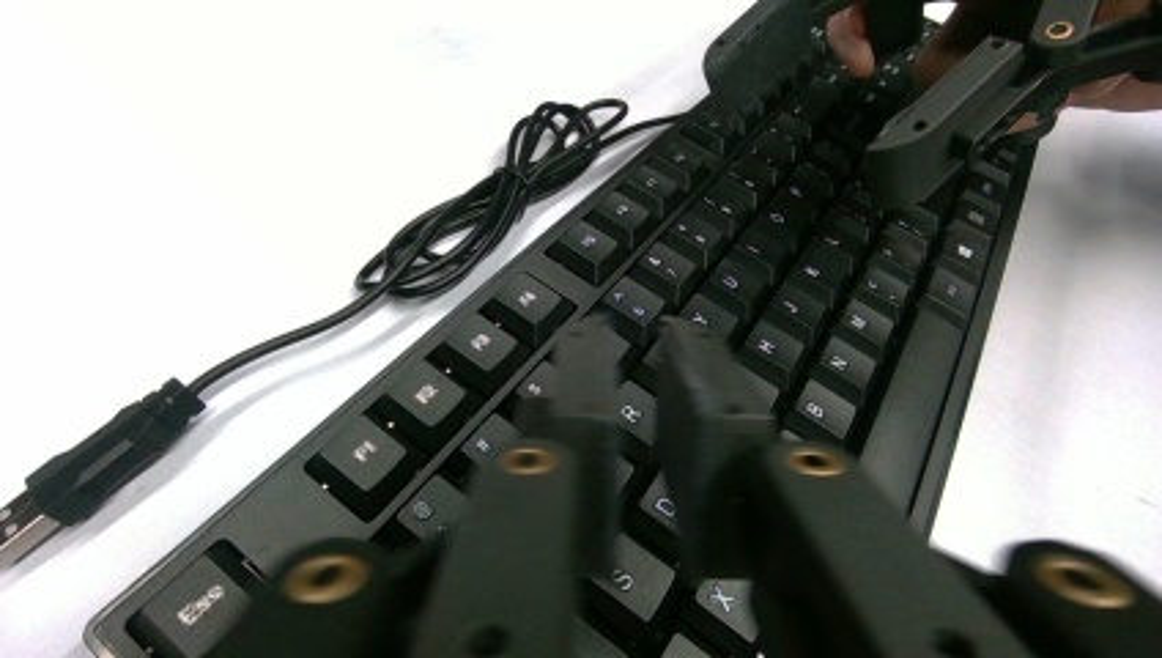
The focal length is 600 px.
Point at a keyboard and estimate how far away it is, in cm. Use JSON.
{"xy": [733, 237], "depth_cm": 19.3}
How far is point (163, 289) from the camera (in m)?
0.17
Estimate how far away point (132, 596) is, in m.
0.11
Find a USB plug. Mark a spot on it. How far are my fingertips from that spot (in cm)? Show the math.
Where the fingertips would meet: pixel (631, 368), depth ≈ 11.4 cm
USB plug: pixel (78, 478), depth ≈ 12.7 cm
Ahead = object depth - fingertip depth = 12.7 - 11.4 = 1.3 cm
Right of the fingertips ≈ -11.8 cm
Down from the fingertips ≈ 2.5 cm
Straight-line distance = sqrt(ahead^2 + right^2 + down^2) = sqrt(1.3^2 + (-11.8)^2 + 2.5^2) = 12.1 cm
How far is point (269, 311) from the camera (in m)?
0.17
